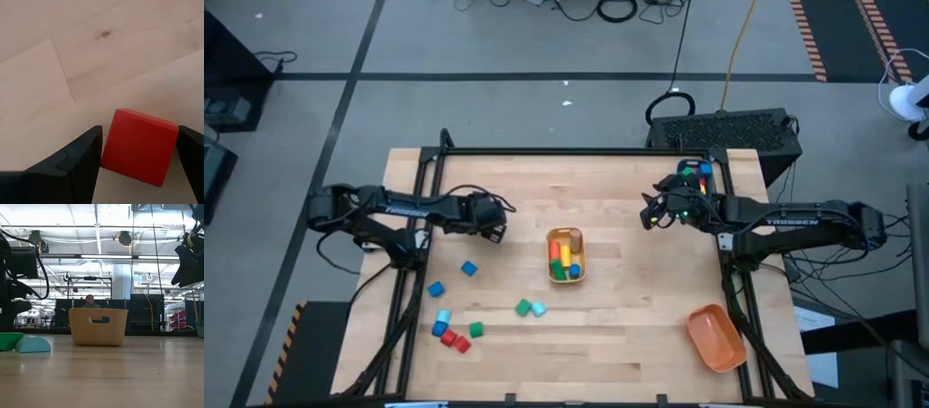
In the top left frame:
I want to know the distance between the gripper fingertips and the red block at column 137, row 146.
Looks like 1.1 inches.
